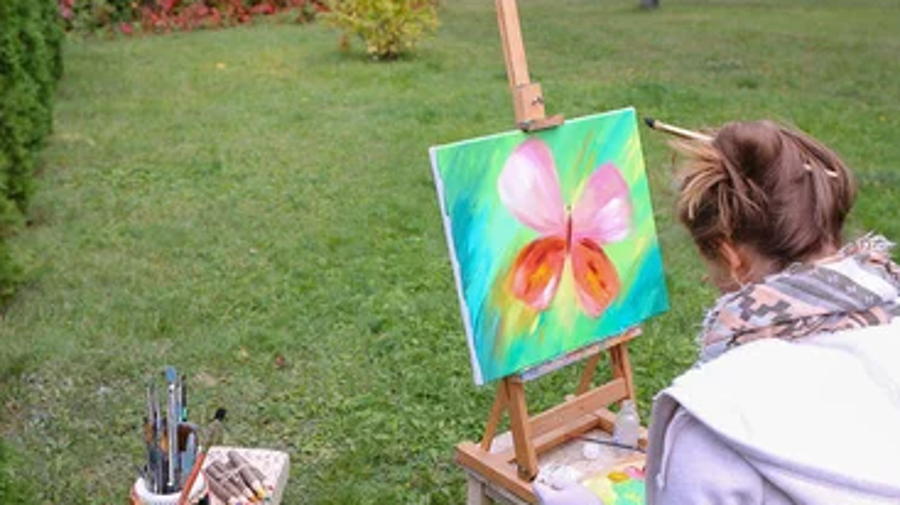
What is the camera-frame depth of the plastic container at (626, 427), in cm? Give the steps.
Edges: (632, 399), (624, 447)
Physical span across the line of sight ≈ 12.2 cm
Apparent span = √((632 - 624)² + (447 - 399)²) = 49 px
Focal length ≈ 1000 px
Depth = focal length × physical span / apparent span = 1000 × 12.2 / 49 = 249.0 cm
